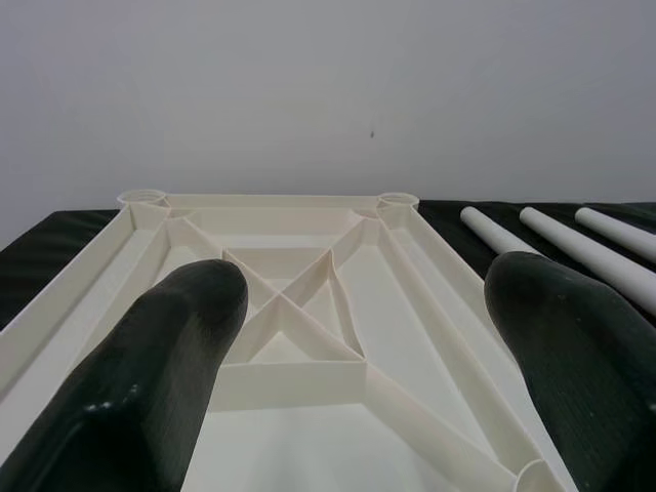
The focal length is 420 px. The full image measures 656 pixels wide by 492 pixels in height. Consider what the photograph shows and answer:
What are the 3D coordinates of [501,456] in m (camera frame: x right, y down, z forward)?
(0.090, 0.114, 0.221)

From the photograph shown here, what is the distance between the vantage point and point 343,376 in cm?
25.4

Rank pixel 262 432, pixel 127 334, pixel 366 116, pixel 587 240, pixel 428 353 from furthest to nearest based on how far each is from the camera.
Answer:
1. pixel 366 116
2. pixel 587 240
3. pixel 428 353
4. pixel 262 432
5. pixel 127 334

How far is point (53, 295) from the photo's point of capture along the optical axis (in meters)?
0.298

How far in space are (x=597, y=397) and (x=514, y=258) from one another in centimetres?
3.6

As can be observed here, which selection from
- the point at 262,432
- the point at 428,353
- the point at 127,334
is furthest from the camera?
the point at 428,353

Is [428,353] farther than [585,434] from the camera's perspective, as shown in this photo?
Yes

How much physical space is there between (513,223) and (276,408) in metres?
0.451

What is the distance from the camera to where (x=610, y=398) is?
0.062 meters

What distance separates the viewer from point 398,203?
0.527 meters

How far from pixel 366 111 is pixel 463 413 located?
0.430 metres

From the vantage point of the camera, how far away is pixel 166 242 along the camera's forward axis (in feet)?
1.400

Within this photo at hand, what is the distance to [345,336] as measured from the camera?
1.006 ft

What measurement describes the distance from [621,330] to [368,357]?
0.793 ft

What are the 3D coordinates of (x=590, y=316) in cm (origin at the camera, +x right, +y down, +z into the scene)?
(4.2, 1.2, 6.8)

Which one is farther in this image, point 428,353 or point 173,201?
point 173,201

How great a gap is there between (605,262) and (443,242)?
0.565 feet

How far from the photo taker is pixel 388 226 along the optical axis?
512 millimetres

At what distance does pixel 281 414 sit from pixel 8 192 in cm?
49.8

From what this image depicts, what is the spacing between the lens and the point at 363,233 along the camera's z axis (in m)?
0.472

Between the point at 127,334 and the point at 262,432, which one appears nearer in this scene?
the point at 127,334

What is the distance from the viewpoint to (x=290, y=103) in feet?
1.784

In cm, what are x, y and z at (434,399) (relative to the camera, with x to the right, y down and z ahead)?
(6.2, 9.7, 25.8)
